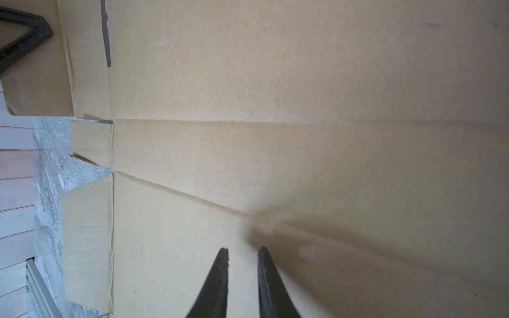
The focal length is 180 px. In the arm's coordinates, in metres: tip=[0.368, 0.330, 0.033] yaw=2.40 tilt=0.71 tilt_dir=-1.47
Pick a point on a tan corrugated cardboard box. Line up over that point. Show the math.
Tan corrugated cardboard box: at (308, 130)
Where the gripper would land: (252, 246)
Error right in the picture ≈ 0.032 m
Error up in the picture ≈ 0.062 m
Picture right, in the arm's axes = (cos(yaw), sin(yaw)) = (cos(2.40), sin(2.40)) = (-0.737, 0.675)
Picture up, in the arm's axes = (-sin(yaw), cos(yaw)) = (-0.675, -0.737)
Move = error right · picture right + error up · picture up = 0.032 · (-0.737, 0.675) + 0.062 · (-0.675, -0.737) = (-0.065, -0.024) m
New position = tip + move = (0.368, 0.330) + (-0.065, -0.024) = (0.303, 0.306) m
Distance to move = √((-0.065)² + (-0.024)²) = 0.069 m
Lined up before moving (within 0.02 m)? 0.069 ≥ 0.02, so no
